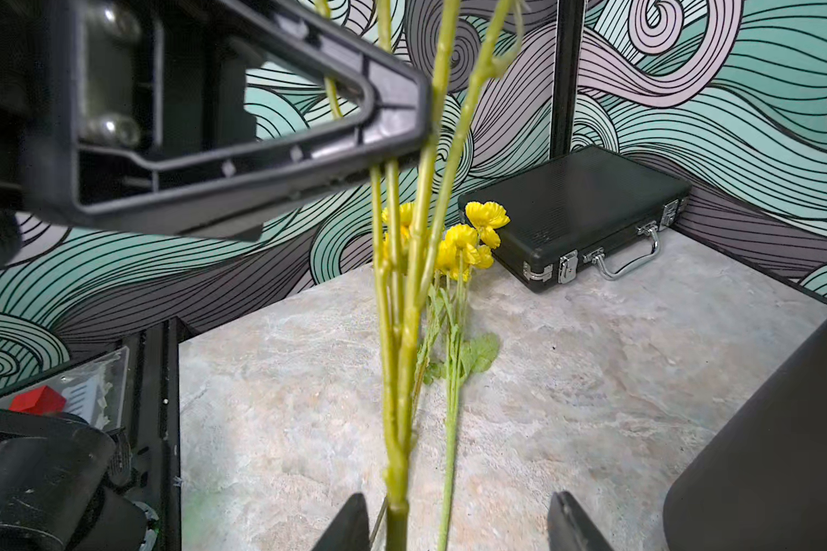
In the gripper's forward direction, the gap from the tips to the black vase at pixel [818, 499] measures 2 inches.
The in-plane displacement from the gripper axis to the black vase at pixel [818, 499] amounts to 7 inches right and 3 inches down.
